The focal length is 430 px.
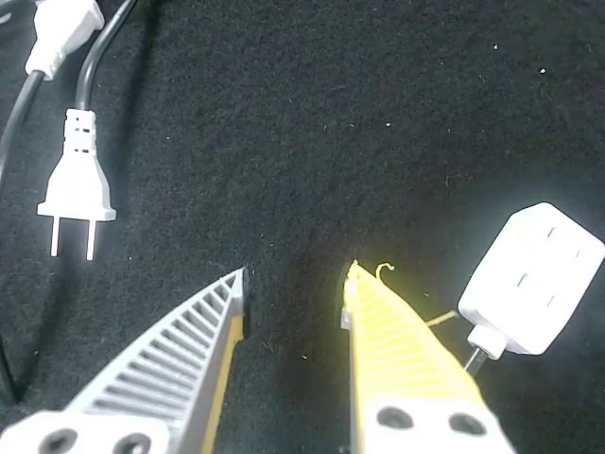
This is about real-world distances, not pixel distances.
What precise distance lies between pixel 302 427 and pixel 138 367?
0.274 feet

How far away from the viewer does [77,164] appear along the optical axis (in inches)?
5.83

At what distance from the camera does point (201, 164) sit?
0.168 m

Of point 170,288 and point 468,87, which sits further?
point 468,87

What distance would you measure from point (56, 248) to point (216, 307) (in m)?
0.082

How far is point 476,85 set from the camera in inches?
7.23

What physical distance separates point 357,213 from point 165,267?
0.075m

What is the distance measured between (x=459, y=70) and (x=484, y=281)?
3.62 inches

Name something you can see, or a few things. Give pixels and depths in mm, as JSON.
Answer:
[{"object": "loose two-prong plug", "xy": [76, 184], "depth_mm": 147}]

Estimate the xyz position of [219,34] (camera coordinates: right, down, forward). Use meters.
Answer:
(-0.030, -0.078, 0.182)

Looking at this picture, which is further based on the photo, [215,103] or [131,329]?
[215,103]

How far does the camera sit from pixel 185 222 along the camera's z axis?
0.534 ft

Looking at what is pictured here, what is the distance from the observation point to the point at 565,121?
0.182 metres

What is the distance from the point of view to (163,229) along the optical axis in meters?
0.162

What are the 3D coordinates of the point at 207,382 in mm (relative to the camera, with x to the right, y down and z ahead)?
(-17, 33, 87)

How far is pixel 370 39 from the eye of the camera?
0.610ft

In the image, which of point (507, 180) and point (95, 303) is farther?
point (507, 180)

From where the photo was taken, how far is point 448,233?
16.8 cm
